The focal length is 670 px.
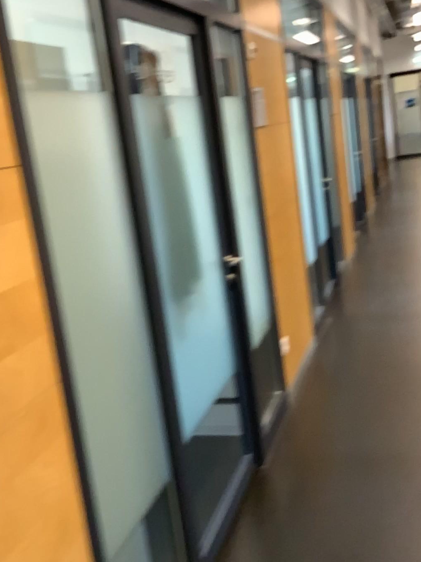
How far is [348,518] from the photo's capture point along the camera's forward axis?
8.94ft

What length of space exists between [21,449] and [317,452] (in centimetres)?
211

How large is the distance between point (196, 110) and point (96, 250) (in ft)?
3.80

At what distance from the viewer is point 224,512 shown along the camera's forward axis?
109 inches

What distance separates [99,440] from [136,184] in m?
0.77

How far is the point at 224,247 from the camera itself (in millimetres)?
2975

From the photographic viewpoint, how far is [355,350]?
15.0 feet

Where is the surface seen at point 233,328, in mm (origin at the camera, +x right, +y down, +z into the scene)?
(105, 213, 3055)

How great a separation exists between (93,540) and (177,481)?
0.57 m

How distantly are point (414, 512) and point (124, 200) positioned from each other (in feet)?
5.66

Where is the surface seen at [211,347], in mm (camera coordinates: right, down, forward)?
(6, 293, 3014)

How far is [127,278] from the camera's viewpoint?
6.62 feet

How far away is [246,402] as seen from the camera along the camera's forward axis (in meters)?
3.20

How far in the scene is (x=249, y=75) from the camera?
359cm

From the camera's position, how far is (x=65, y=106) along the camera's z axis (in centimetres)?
175

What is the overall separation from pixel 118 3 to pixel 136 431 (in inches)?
52.5

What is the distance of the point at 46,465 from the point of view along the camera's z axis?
4.94 feet

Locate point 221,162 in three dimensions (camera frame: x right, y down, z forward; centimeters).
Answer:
(5, -55, 311)
